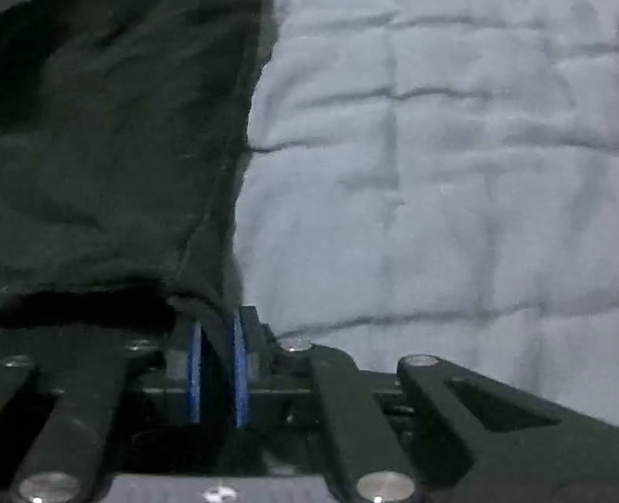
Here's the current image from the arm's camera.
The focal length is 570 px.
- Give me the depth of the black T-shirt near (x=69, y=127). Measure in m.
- Roughly 0.184 m from the viewpoint.
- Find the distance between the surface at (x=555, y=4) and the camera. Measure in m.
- Approximately 0.253 m.
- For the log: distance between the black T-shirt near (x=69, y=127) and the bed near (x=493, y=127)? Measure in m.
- Close to 0.153 m.
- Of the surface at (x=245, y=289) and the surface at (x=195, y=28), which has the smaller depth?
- The surface at (x=245, y=289) sits closer.
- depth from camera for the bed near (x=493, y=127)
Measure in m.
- Somewhere near 0.200 m.
